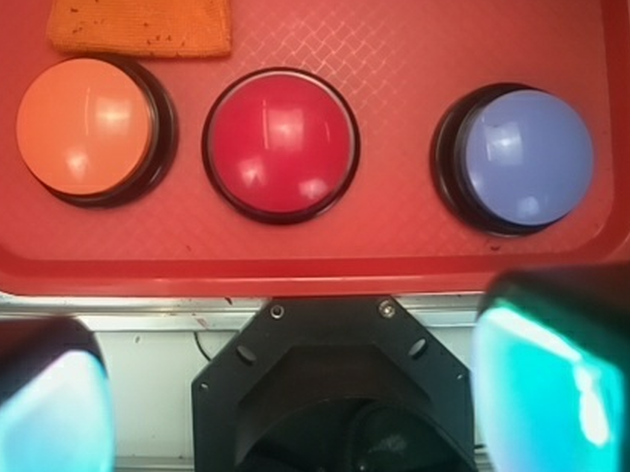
To close the gap between the red button at pixel 281,141 and the lavender-blue button at pixel 526,157 by moving only the lavender-blue button at pixel 526,157, which way should the arm slide it in the image, left or right?
Left.
A person stands opposite the camera, facing it. Is 'reach left from the red button at pixel 281,141' the right advice for getting the orange button at pixel 90,126?
No.
Sweeping the orange button at pixel 90,126 closer to the lavender-blue button at pixel 526,157: fingers go on which side of the orange button at pixel 90,126, left or right, in the camera view?
Left.
